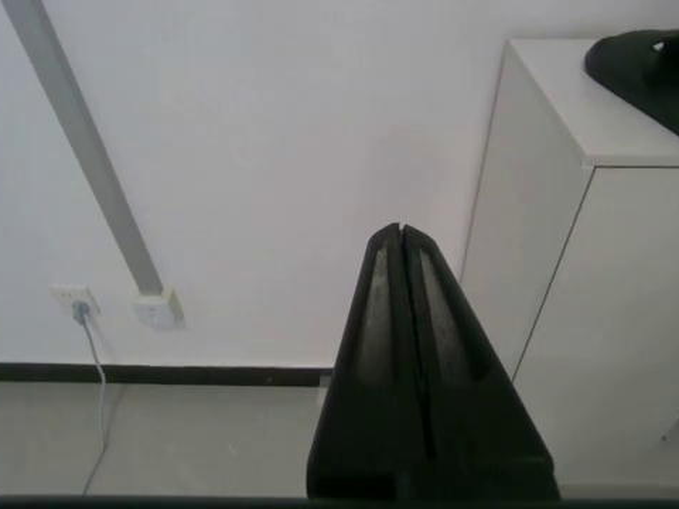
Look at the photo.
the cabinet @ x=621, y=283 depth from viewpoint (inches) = 13.8
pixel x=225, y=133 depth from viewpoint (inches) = 22.2
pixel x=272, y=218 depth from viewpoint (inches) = 25.2
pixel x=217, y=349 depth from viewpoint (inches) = 33.3
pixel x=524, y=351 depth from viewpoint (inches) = 16.2
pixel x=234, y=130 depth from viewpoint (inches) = 22.0
